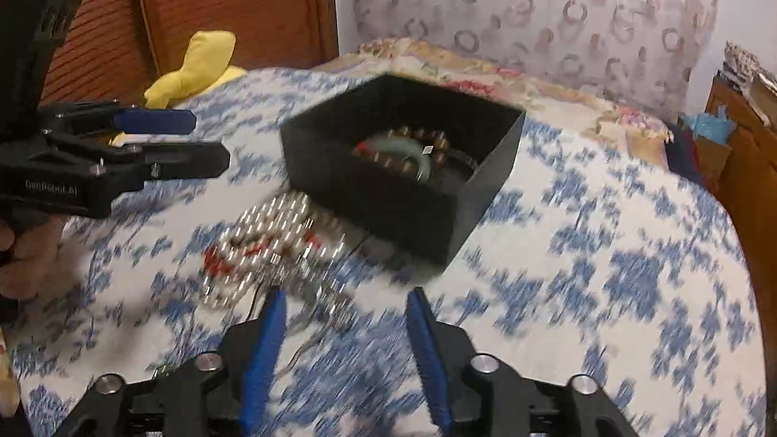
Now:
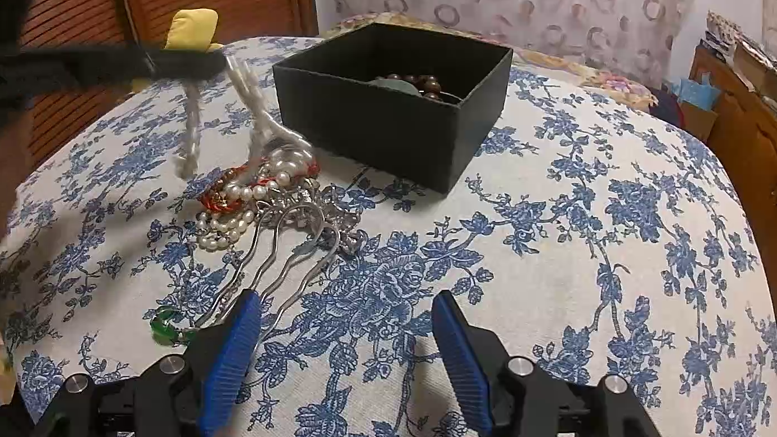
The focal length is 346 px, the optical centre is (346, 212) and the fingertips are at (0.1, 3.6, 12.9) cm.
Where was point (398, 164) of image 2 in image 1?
[398, 236]
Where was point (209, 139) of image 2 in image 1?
[216, 188]
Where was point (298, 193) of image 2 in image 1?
[297, 261]
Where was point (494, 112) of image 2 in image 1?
[502, 175]
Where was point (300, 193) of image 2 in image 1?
[299, 261]
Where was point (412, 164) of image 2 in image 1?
[412, 235]
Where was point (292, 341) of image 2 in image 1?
[282, 411]
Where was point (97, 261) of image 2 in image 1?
[103, 306]
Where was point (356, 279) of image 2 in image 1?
[346, 355]
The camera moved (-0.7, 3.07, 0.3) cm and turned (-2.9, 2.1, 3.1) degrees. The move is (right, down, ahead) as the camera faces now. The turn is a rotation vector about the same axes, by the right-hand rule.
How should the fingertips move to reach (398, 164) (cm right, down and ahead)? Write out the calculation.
In image 1: (398, 236)
Lens distortion: small
Without the rotation = (398, 236) rotated by (2.9, -2.1, -3.1) degrees = (386, 216)
Shift in y = 216 - 164 = 52 px
Pixels from centre = 216 - 212 = 4 px
Depth = (focal length * move down - pixels from centre * move ahead) / shift = (346 * 3.07 - 4 * 0.3) / 52 = (1062.22 - 1.2) / 52 = 1061.02 / 52 = 20.4 cm
Right of the camera = (x - centre x) * depth / focal length = (398 - 346) * 20.4 / 346 = 3.1 cm
Down from the camera = (y - centre y) * depth / focal length = (164 - 212) * 20.4 / 346 = -2.8 cm
Offset = (right, down, depth) - fingertips = (3.1, -2.8, 20.4) - (0.1, 3.6, 12.9) = (3.0, -6.4, 7.5) cm
Between the fingers? no
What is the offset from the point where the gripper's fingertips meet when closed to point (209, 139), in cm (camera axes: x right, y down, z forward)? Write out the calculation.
In image 1: (216, 188)
Lens distortion: too large to triangulate
Estimated depth ~ 26.1 cm
Right of the camera ~ -11.1 cm
Down from the camera ~ -5.8 cm
Offset = (right, down, depth) - fingertips = (-11.1, -5.8, 26.1) - (0.1, 3.6, 12.9) = (-11.2, -9.4, 13.2) cm
Between the fingers? no
